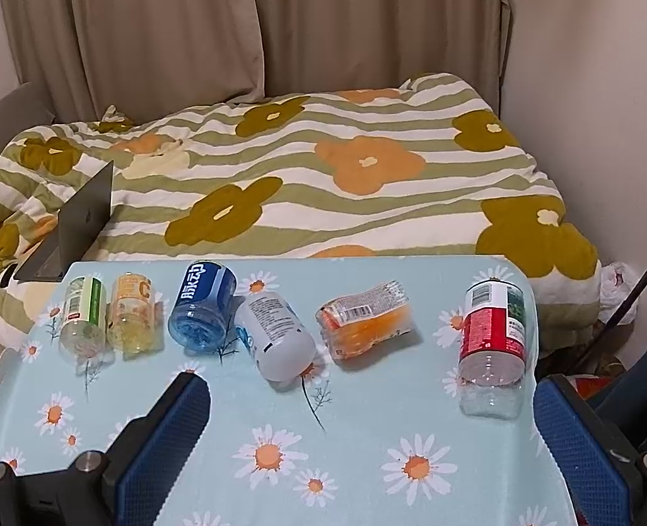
Tell me the distance between the spot at pixel (x=520, y=520) and the red cup located at (x=494, y=337). Tell me briefly.
~16.7cm
What's the distance to the spot at pixel (x=286, y=16) from the camera position? Tell me briefly.
Around 133.2cm.
Which object has the greater depth, the red cup located at (x=494, y=337) or the spot at pixel (x=460, y=154)? Tell me briefly.
That's the spot at pixel (x=460, y=154).
